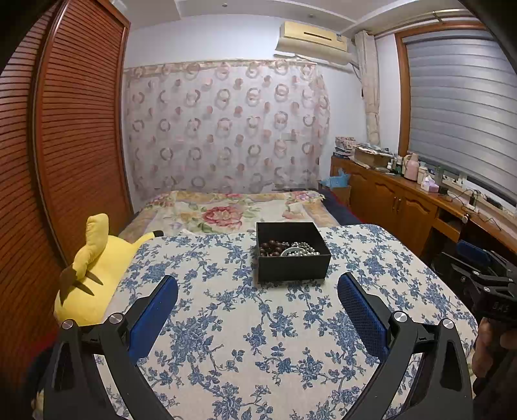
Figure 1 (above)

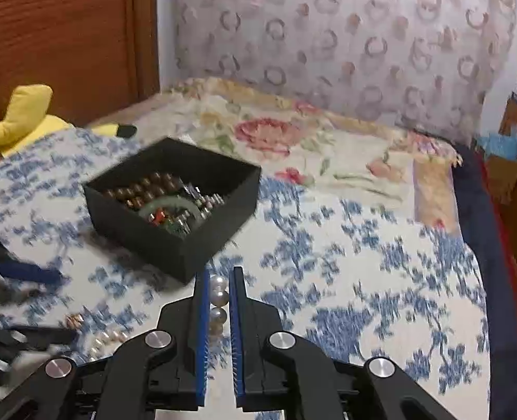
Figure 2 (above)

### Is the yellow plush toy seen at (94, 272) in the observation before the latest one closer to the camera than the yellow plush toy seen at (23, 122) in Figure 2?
Yes

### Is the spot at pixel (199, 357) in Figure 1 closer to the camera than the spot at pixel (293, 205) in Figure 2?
Yes

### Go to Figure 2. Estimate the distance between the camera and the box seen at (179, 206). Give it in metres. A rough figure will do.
0.32 m

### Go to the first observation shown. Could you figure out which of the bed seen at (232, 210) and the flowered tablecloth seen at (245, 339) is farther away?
The bed

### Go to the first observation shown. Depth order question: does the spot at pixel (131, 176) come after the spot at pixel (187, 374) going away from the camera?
Yes

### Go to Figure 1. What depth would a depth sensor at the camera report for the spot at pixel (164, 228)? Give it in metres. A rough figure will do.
1.00 m

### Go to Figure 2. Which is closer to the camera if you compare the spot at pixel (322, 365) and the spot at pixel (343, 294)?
The spot at pixel (322, 365)

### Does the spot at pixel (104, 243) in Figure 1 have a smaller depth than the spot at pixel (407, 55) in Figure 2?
Yes

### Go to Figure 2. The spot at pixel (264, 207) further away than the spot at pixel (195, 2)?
No

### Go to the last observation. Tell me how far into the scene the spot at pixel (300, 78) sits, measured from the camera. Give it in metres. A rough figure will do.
2.01 m

